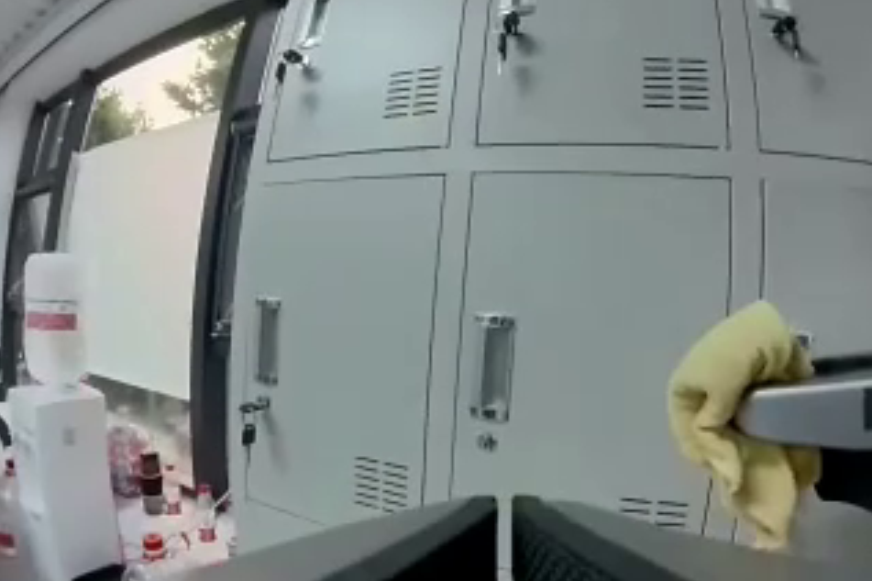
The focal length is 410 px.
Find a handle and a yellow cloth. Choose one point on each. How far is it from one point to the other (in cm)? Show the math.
Handle: at (488, 389), depth ≈ 41.9 cm
Yellow cloth: at (752, 348), depth ≈ 17.8 cm
Offset in the image plane ≈ 14.7 cm
Depth offset = 41.9 - 17.8 = 24.1 cm
Distance = sqrt(offset in the image plane^2 + depth offset^2) = sqrt(14.7^2 + 24.1^2) = 28.2 cm
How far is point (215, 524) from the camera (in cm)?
116.4
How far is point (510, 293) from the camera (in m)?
0.419
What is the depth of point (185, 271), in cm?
153.4
